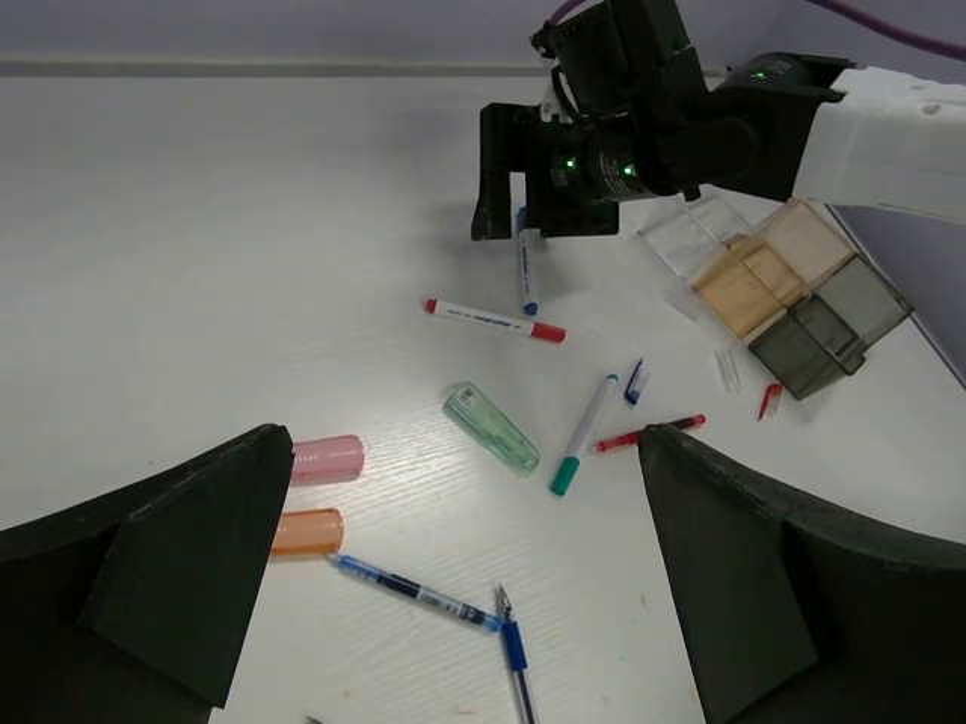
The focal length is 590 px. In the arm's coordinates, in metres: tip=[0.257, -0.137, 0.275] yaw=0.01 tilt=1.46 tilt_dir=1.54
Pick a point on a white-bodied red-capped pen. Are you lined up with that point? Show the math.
White-bodied red-capped pen: at (447, 309)
Where the gripper would land, going straight down: (357, 615)
Gap right in the image ≈ 0.047 m
Gap up in the image ≈ 0.237 m
Image right, in the arm's axes = (cos(yaw), sin(yaw)) = (cos(0.01), sin(0.01)) = (1.000, 0.010)
Image up, in the arm's axes = (-sin(yaw), cos(yaw)) = (-0.010, 1.000)
Move = gap right × image right + gap up × image up = 0.047 × (1.000, 0.010) + 0.237 × (-0.010, 1.000) = (0.045, 0.237) m
Goal = tip + move = (0.257, -0.137) + (0.045, 0.237) = (0.302, 0.100) m
Distance to move = √(0.045² + 0.237²) = 0.241 m
Lined up (within 0.02 m)? 0.241 ≥ 0.02, so no
